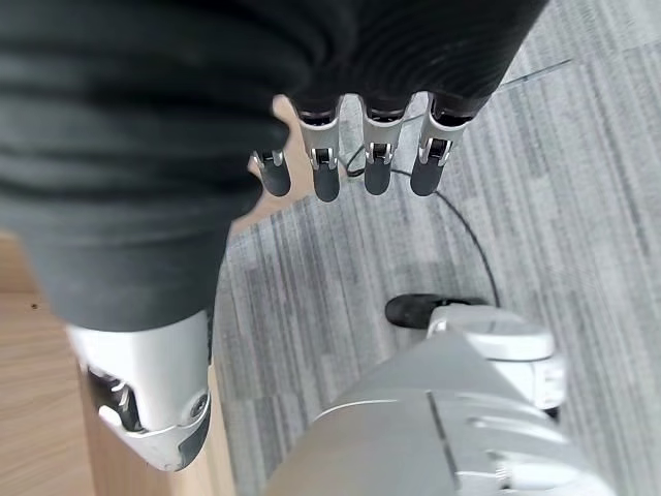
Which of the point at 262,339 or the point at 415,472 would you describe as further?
the point at 262,339

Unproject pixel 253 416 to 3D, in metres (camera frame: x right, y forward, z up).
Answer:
(-0.131, 0.717, -0.336)

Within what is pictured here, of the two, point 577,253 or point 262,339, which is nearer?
point 577,253

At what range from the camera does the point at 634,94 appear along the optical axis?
1.650 feet

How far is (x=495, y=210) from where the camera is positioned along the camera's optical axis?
1.862 feet

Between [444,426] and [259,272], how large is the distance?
2.073 feet

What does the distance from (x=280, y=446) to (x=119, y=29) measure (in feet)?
2.532

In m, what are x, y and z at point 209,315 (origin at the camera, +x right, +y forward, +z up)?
(-0.025, 0.079, -0.013)

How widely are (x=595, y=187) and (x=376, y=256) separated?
1.200ft

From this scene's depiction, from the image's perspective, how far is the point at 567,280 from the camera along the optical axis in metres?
0.526

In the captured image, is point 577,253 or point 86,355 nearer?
point 86,355

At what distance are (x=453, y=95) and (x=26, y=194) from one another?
0.325ft

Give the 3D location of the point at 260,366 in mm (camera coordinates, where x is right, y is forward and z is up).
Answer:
(-116, 719, -227)

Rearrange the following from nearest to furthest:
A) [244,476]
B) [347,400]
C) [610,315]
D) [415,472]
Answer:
[415,472]
[347,400]
[610,315]
[244,476]

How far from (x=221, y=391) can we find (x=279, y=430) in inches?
6.42

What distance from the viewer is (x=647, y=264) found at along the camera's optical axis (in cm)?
48.9

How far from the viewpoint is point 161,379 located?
74 millimetres

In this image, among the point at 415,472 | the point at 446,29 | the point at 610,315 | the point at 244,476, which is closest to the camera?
the point at 446,29

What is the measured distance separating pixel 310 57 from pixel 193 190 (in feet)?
0.108

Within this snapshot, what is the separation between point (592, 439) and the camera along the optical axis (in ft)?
1.649

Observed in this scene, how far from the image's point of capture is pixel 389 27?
2.42 inches

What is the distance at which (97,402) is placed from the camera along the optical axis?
3.03 inches

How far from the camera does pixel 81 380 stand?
77.3 centimetres
